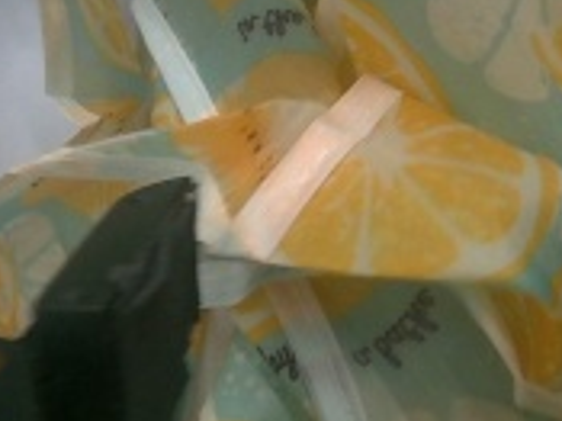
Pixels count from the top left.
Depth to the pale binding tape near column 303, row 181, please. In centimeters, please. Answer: roughly 9.4 centimetres
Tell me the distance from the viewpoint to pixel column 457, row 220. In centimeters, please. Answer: roughly 8.8 centimetres
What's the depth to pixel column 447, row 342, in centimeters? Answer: roughly 10.1 centimetres
